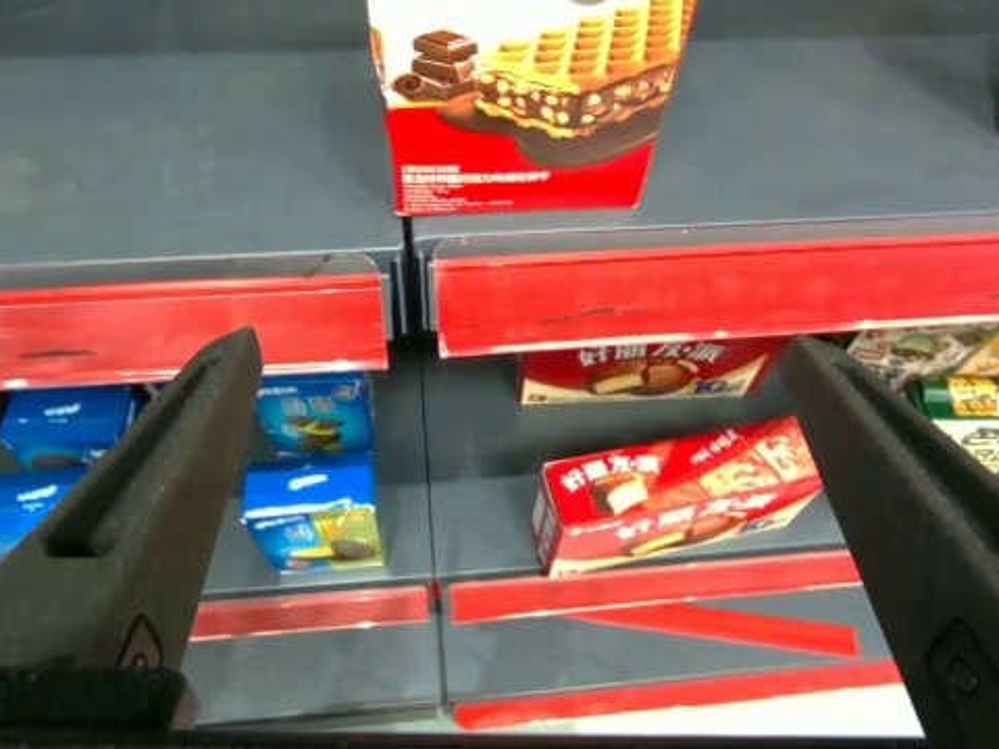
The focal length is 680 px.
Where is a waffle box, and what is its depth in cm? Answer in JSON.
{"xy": [529, 84], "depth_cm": 21.8}
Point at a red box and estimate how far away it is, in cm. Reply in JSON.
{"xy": [692, 367], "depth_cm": 65.1}
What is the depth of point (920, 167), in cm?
28.5
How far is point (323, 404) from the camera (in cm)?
56.1
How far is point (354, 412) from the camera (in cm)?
57.4
